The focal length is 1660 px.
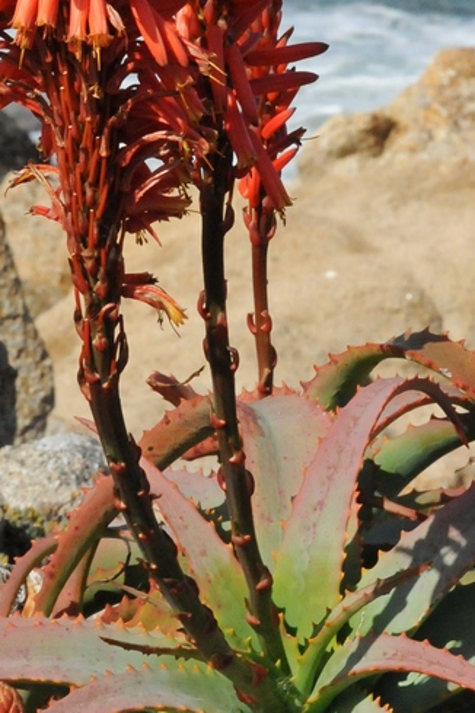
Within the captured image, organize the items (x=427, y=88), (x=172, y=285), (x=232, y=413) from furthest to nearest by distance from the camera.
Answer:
1. (x=427, y=88)
2. (x=172, y=285)
3. (x=232, y=413)

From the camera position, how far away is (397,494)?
2800mm

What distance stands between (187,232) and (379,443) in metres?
7.00

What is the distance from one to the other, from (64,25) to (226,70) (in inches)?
8.2

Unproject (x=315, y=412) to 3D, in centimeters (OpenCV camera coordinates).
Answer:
(12, 9, 258)

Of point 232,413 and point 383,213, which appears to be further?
point 383,213

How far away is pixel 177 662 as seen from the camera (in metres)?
2.24

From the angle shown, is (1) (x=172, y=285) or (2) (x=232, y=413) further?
(1) (x=172, y=285)

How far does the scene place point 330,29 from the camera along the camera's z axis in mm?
17590

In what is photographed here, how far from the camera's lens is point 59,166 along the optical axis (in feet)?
5.43

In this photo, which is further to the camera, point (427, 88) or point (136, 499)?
point (427, 88)

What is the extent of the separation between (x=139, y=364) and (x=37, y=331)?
663mm

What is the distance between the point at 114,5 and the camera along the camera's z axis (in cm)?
156

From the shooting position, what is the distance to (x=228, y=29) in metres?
1.77

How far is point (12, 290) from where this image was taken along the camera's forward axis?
8450 mm

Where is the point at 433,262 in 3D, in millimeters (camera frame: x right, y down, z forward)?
(1074, -516, 9112)

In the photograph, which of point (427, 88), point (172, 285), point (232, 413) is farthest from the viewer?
point (427, 88)

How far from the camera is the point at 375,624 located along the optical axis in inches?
88.2

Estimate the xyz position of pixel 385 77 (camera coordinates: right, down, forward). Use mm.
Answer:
(1481, -2796, 16574)

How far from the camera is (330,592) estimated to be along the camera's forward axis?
2.32 m

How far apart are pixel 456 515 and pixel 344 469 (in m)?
0.19

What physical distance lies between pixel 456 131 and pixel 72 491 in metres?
6.76

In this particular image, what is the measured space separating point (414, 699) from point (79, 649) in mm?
448
